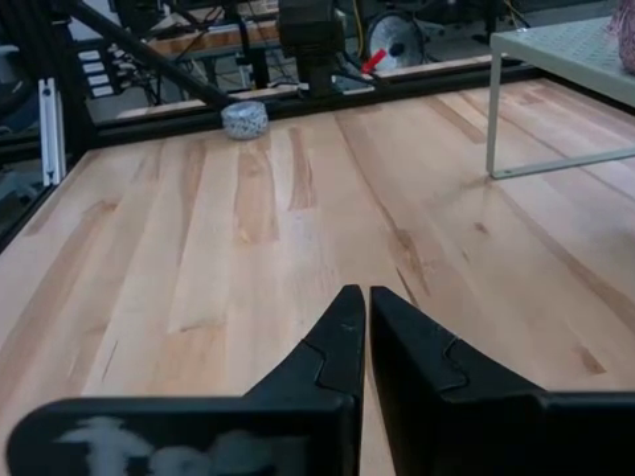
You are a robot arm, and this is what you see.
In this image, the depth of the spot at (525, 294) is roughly 29.2 cm.
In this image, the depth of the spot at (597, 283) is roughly 29.2 cm.
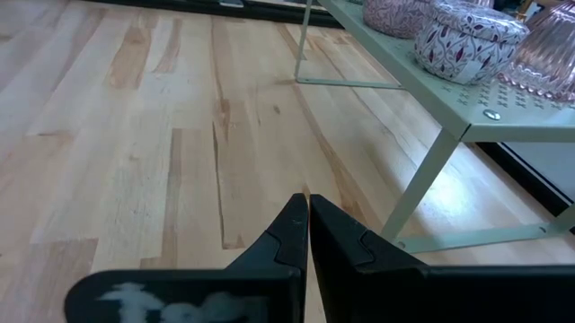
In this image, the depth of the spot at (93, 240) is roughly 21.1 cm.
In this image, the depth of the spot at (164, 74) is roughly 40.1 cm.
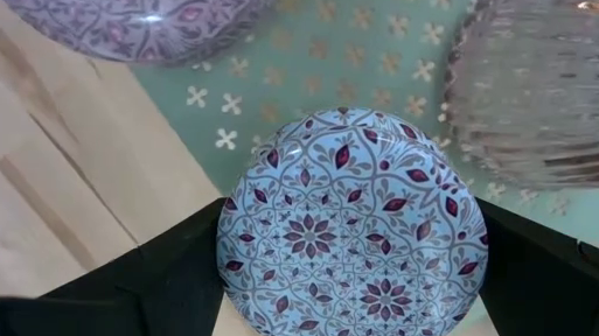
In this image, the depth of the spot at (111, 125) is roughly 25.8 cm.
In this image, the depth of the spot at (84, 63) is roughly 24.9 cm.
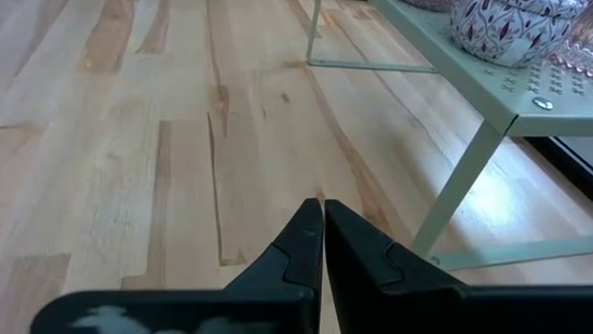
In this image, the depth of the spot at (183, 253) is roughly 22.7 cm.
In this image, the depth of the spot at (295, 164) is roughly 30.7 cm.
